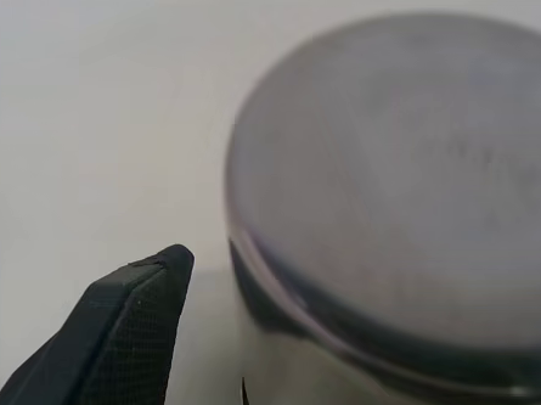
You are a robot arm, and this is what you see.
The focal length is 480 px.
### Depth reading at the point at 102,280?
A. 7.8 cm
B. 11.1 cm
A.

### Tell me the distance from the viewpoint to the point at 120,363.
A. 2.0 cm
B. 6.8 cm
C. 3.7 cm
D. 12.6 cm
B.

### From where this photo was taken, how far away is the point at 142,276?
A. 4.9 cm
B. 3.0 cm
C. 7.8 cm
C.

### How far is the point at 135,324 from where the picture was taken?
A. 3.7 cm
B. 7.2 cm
B.

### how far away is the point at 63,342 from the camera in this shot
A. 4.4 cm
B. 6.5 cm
B.

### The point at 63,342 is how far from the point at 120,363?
0.8 cm

